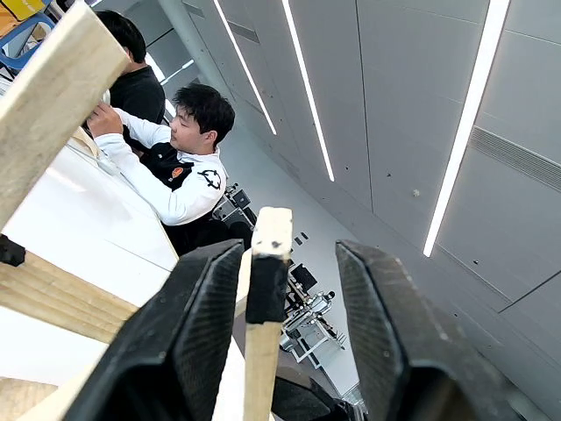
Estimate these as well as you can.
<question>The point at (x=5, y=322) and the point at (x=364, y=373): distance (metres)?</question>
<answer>0.319</answer>
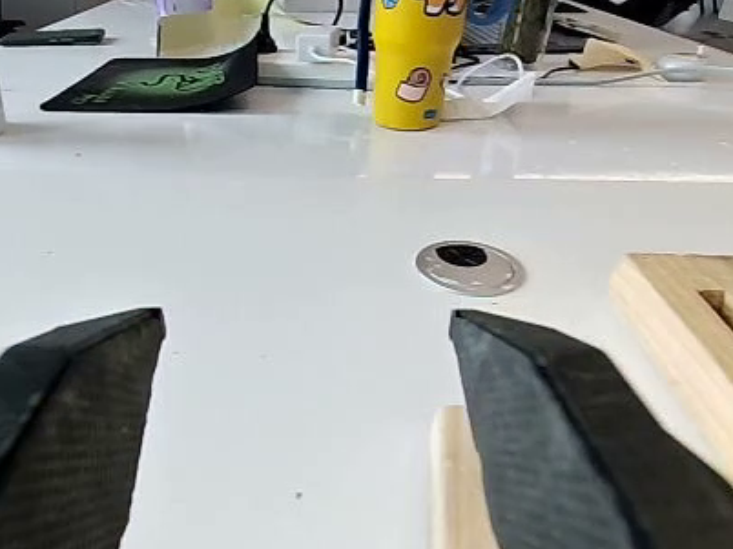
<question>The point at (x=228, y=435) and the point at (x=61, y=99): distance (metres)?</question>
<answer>0.540</answer>
